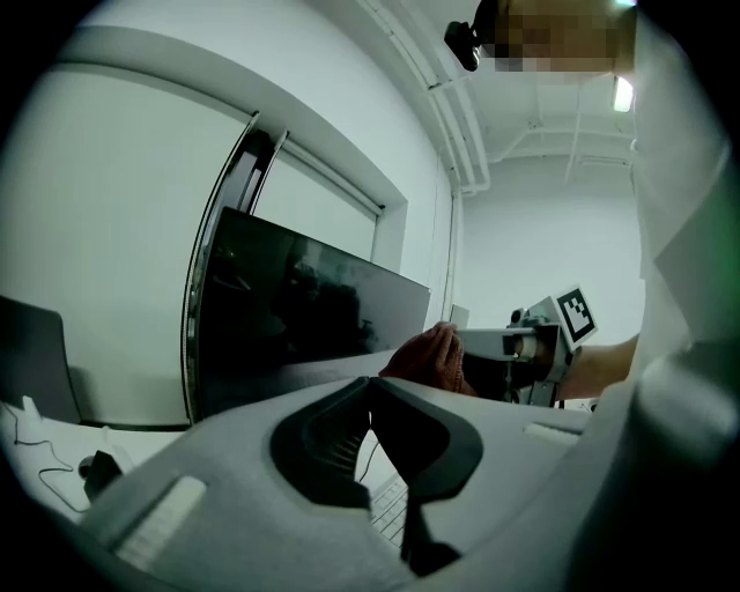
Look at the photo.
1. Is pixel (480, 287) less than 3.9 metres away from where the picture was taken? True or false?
True
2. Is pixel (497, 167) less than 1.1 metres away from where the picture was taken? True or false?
False
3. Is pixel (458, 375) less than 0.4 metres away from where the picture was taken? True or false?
True
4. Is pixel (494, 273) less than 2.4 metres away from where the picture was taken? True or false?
True
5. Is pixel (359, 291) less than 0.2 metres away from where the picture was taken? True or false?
False
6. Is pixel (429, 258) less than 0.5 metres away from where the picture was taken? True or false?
False
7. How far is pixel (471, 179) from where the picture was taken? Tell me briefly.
Looks like 1.73 metres.
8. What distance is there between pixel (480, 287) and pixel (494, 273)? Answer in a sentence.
The distance is about 0.23 metres.
